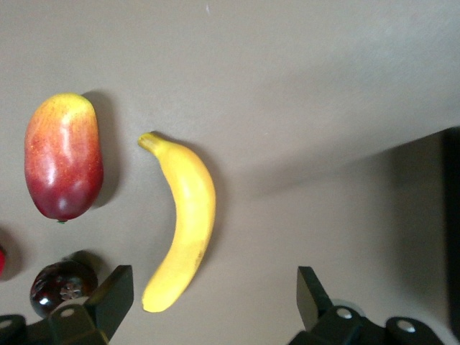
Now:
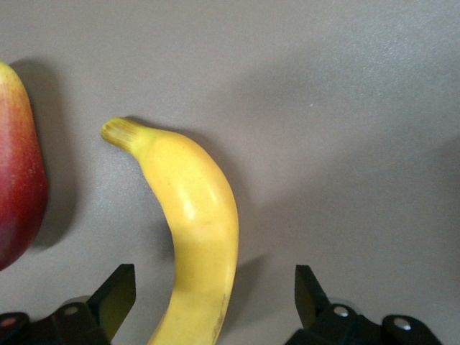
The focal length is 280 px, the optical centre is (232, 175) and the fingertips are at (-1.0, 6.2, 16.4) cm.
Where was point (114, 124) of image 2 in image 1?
[146, 137]
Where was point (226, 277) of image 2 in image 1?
[205, 231]
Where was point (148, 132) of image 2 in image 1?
[165, 144]
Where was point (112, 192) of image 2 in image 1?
[141, 176]
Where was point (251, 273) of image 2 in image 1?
[226, 228]
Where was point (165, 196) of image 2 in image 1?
[173, 183]
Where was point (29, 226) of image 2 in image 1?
[93, 194]
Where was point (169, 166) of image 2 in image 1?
[177, 166]
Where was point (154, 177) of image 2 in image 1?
[167, 171]
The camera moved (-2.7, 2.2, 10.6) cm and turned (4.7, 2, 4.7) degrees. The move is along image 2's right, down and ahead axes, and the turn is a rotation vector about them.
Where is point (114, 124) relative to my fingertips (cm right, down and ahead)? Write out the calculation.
Same point in image 1: (146, 137)
Lens distortion: small
With the camera's turn undone = (146, 137) rotated by (-4.7, -2, -4.7) degrees = (134, 167)
Shift in y = 167 − 124 = 43 px
Pixels from centre = 167 − 175 = -8 px
Depth = (focal length × move down − pixels from centre × move ahead) ÷ shift = (280 × 2.2 − (-8) × 10.6) ÷ 43 = (616 − (-84.8)) ÷ 43 = 700.8 ÷ 43 = 16.3 cm
Right of the camera = (x − centre x) × depth ÷ focal length = (114 − 232) × 16.3 ÷ 280 = -6.9 cm
Down from the camera = (y − centre y) × depth ÷ focal length = (124 − 175) × 16.3 ÷ 280 = -3.0 cm
Offset = (right, down, depth) − fingertips = (-6.9, -3.0, 16.3) − (-1.0, 6.2, 16.4) = (-5.9, -9.2, -0.1) cm
Between the fingers? no
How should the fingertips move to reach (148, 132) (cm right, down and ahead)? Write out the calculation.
Same point in image 1: (165, 144)
Lens distortion: small
With the camera's turn undone = (165, 144) rotated by (-4.7, -2, -4.7) degrees = (154, 173)
Shift in y = 173 − 132 = 41 px
Pixels from centre = 173 − 175 = -2 px
Depth = (focal length × move down − pixels from centre × move ahead) ÷ shift = (280 × 2.2 − (-2) × 10.6) ÷ 41 = (616 − (-21.2)) ÷ 41 = 637.2 ÷ 41 = 15.5 cm
Right of the camera = (x − centre x) × depth ÷ focal length = (148 − 232) × 15.5 ÷ 280 = -4.7 cm
Down from the camera = (y − centre y) × depth ÷ focal length = (132 − 175) × 15.5 ÷ 280 = -2.4 cm
Offset = (right, down, depth) − fingertips = (-4.7, -2.4, 15.5) − (-1.0, 6.2, 16.4) = (-3.7, -8.6, -0.9) cm
Between the fingers? no
